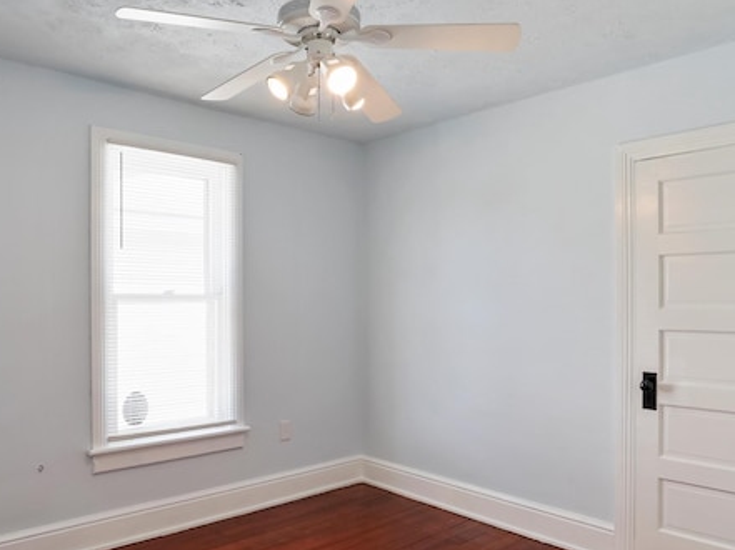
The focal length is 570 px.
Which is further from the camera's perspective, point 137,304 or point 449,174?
point 449,174

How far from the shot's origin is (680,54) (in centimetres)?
295

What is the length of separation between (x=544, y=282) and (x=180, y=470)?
8.00 ft

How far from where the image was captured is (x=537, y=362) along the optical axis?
3.42m

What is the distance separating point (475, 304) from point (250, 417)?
165 cm

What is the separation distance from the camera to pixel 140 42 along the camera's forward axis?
2.64 metres

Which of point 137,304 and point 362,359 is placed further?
point 362,359

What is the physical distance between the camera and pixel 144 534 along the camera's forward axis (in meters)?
3.11

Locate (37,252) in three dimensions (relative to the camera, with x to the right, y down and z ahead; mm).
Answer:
(-1717, -116, 2844)

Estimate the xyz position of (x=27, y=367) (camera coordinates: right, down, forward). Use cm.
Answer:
(-175, 47, 277)

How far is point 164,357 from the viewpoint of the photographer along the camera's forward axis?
11.0 ft

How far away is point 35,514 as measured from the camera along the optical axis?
275 cm

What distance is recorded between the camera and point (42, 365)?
2816mm

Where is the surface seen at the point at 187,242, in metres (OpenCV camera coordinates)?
(-1.13, -0.20, 3.51)

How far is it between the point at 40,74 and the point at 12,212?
2.43 ft

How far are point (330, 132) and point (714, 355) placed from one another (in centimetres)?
273

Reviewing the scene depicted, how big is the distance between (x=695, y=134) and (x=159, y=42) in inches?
101

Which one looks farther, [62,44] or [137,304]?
[137,304]

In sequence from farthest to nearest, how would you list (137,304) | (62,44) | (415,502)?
(415,502) → (137,304) → (62,44)

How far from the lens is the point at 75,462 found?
2906 mm

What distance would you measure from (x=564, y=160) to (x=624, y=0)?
104cm

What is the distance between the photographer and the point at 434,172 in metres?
4.00

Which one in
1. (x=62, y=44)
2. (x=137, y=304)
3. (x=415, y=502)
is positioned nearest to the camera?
(x=62, y=44)
